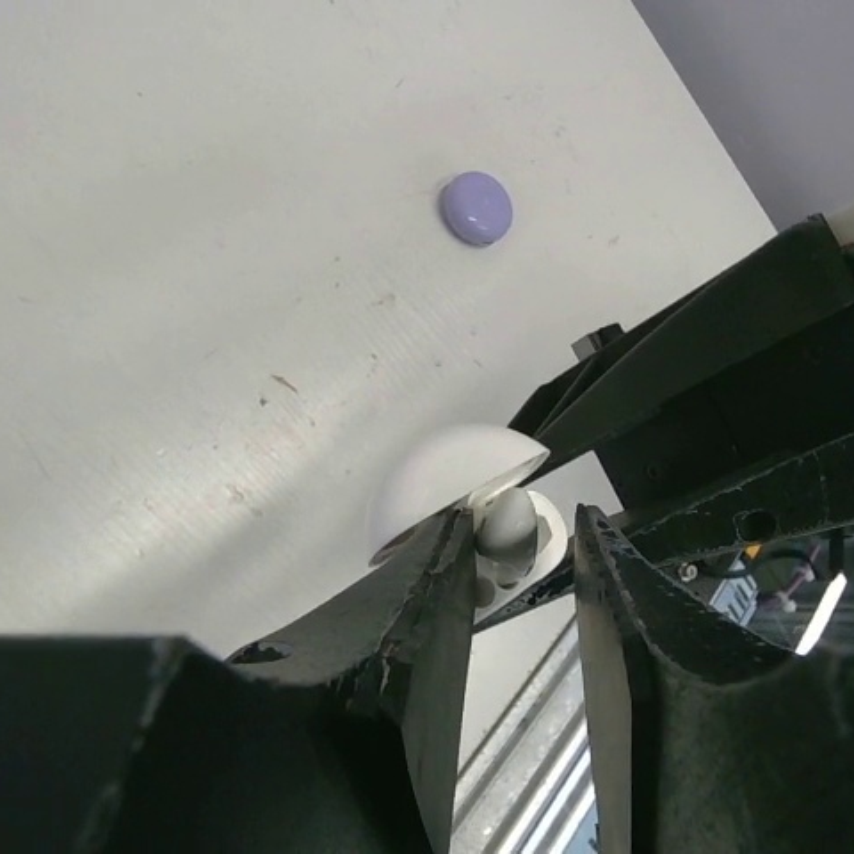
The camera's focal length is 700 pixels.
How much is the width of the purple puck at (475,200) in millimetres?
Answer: approx. 48 mm
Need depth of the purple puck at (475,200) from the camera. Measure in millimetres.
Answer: approx. 462 mm
